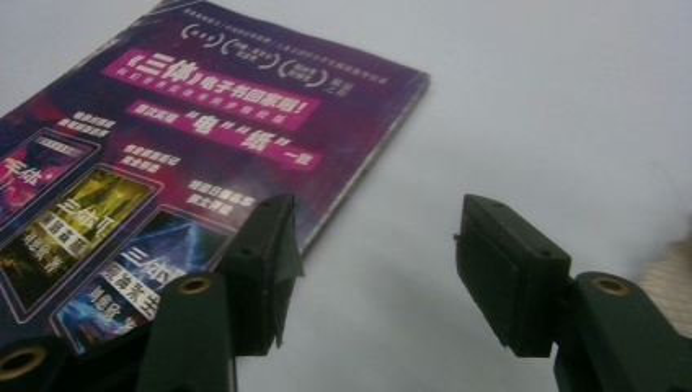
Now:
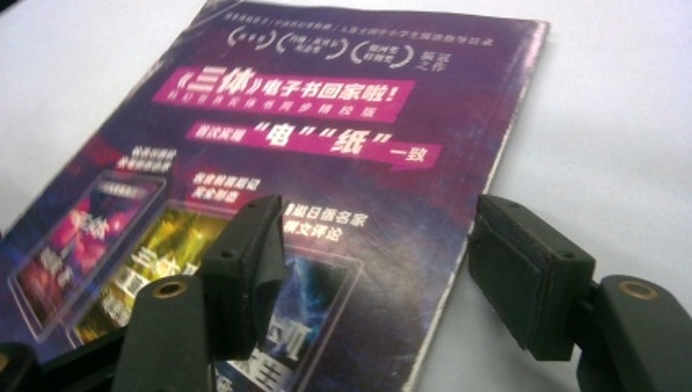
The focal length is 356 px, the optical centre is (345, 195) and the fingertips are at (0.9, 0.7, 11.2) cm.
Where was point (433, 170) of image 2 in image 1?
[311, 173]
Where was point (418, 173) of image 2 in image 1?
[300, 174]
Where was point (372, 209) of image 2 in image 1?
[259, 195]
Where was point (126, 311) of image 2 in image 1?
[45, 247]
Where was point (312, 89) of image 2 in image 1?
[241, 91]
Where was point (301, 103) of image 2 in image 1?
[228, 101]
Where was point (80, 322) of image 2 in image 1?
[1, 252]
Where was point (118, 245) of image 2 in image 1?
[46, 193]
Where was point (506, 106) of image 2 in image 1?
[377, 134]
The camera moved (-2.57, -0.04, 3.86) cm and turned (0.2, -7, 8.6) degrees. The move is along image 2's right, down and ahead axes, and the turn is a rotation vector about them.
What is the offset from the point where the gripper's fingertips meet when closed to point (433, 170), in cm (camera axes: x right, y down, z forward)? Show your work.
In image 1: (311, 173)
Lens distortion: small
Without the rotation = (311, 173) rotated by (-0.2, 7, -8.6) degrees = (352, 176)
Disparity in x = 352 - 433 = -81 px
Pixels from centre = 352 - 345 = 7 px
Depth = (focal length * move right - pixels from centre * move ahead) / disparity = (356 * (-2.57) - 7 * 3.86) / (-81) = (-914.92 - 27.02) / (-81) = -941.94 / (-81) = 11.6 cm
Right of the camera = (x - centre x) * depth / focal length = (433 - 345) * 11.6 / 356 = 2.9 cm
Down from the camera = (y - centre y) * depth / focal length = (170 - 195) * 11.6 / 356 = -0.8 cm
From the fingertips = (right, down, depth) - fingertips = (2.9, -0.8, 11.6) - (0.9, 0.7, 11.2) = (2.0, -1.5, 0.4) cm
Is that point where the fingertips would close? maybe
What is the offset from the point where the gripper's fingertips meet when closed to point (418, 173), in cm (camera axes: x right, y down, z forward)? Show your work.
In image 1: (300, 174)
Lens distortion: small
Without the rotation = (300, 174) rotated by (-0.2, 7, -8.6) degrees = (341, 179)
Disparity in x = 341 - 418 = -77 px
Pixels from centre = 341 - 345 = -4 px
Depth = (focal length * move right - pixels from centre * move ahead) / disparity = (356 * (-2.57) - (-4) * 3.86) / (-77) = (-914.92 - (-15.44)) / (-77) = -899.48 / (-77) = 11.7 cm
Right of the camera = (x - centre x) * depth / focal length = (418 - 345) * 11.7 / 356 = 2.4 cm
Down from the camera = (y - centre y) * depth / focal length = (173 - 195) * 11.7 / 356 = -0.7 cm
From the fingertips = (right, down, depth) - fingertips = (2.4, -0.7, 11.7) - (0.9, 0.7, 11.2) = (1.5, -1.4, 0.5) cm
Is that point where the fingertips would close? maybe
